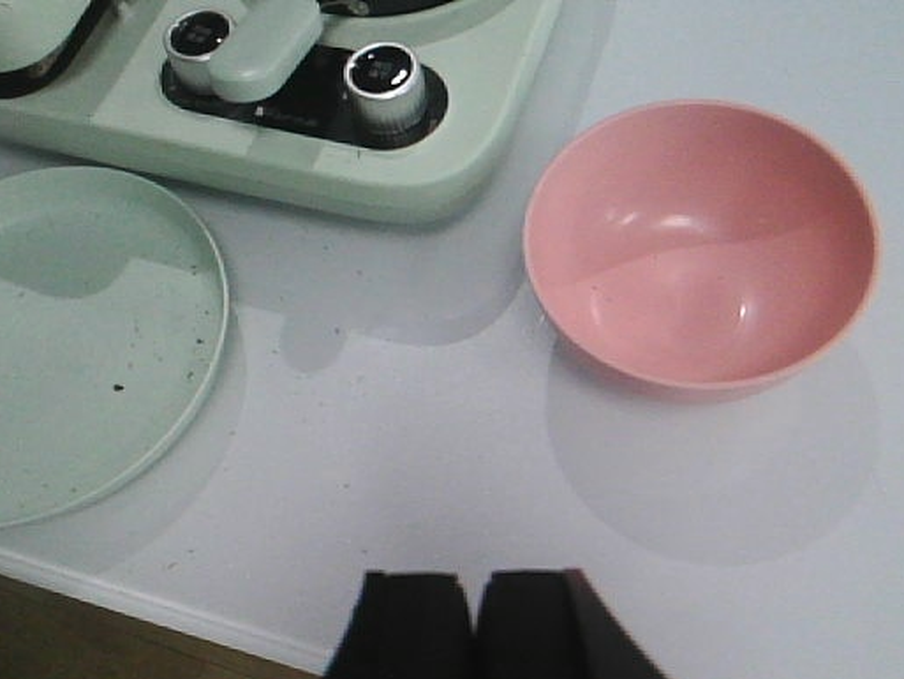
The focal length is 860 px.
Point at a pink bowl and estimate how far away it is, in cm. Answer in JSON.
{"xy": [700, 246], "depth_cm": 38.0}
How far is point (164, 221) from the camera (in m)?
0.426
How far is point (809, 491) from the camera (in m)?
0.350
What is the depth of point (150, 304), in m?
0.412
